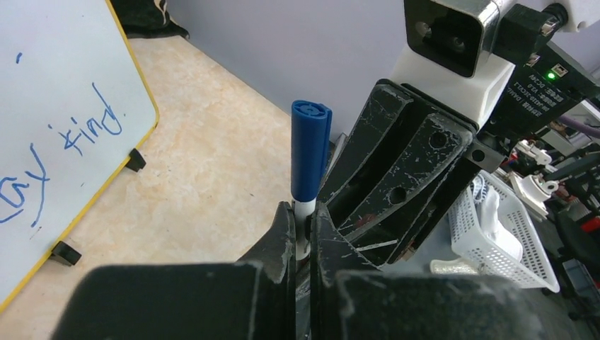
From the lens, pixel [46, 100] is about 0.306 metres away.
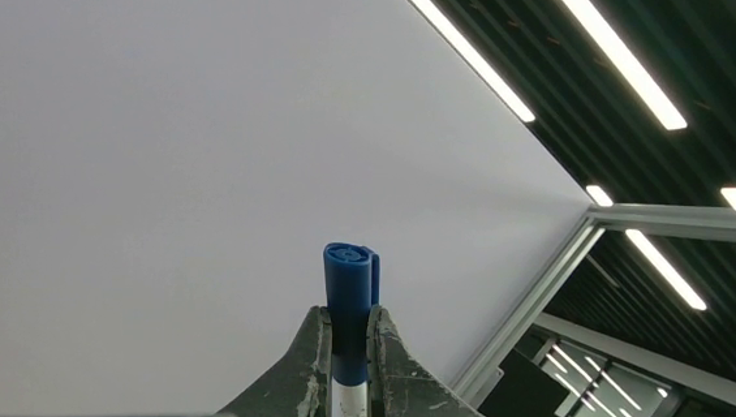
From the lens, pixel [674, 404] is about 4.529 metres away.
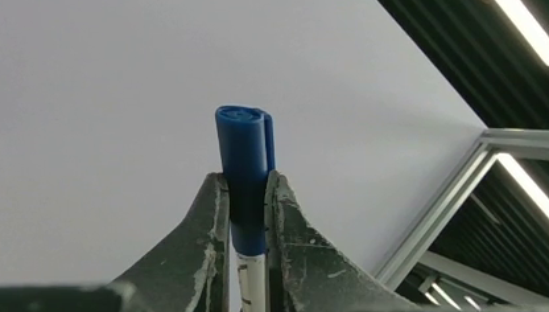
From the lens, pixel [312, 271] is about 0.098 metres away.
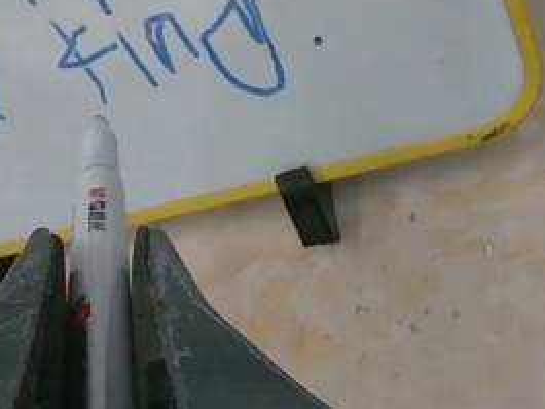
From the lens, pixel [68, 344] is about 0.094 metres away.
